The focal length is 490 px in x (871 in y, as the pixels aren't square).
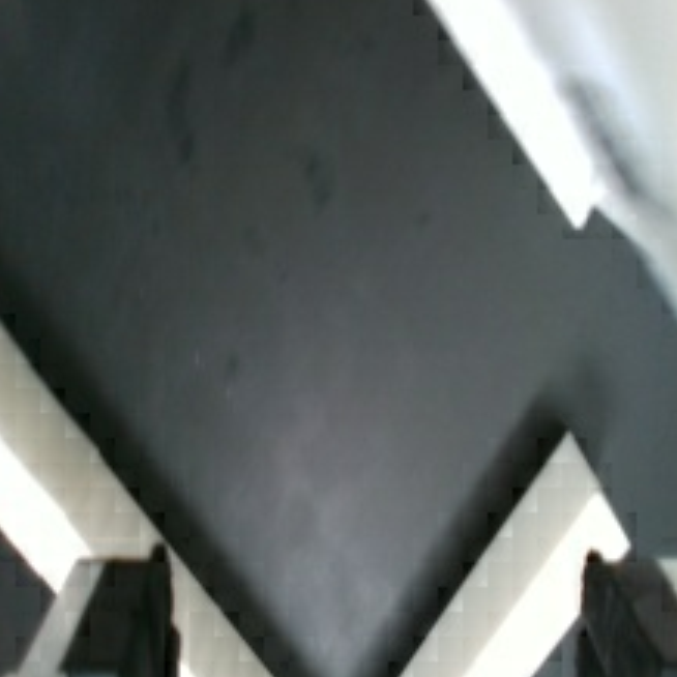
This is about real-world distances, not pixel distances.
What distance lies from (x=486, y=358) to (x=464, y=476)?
34 millimetres

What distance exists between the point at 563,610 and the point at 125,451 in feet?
0.643

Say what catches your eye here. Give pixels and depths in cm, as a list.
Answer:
- black table (333, 333): 21.4 cm

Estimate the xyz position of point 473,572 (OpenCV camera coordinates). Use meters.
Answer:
(0.065, 0.063, 0.235)

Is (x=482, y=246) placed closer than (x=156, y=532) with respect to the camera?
Yes

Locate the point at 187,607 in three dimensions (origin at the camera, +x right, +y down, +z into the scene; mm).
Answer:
(-70, 71, 232)

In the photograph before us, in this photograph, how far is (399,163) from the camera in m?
0.198

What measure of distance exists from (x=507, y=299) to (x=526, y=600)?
71 millimetres

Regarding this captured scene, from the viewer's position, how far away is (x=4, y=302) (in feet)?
0.701

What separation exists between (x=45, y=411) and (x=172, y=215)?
75 millimetres

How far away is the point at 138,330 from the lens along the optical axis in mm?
215

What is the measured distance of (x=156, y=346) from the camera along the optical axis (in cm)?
21.7

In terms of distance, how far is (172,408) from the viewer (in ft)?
0.729

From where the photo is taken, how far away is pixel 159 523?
9.23 inches

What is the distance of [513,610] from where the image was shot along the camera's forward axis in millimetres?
207

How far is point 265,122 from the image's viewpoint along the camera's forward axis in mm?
197
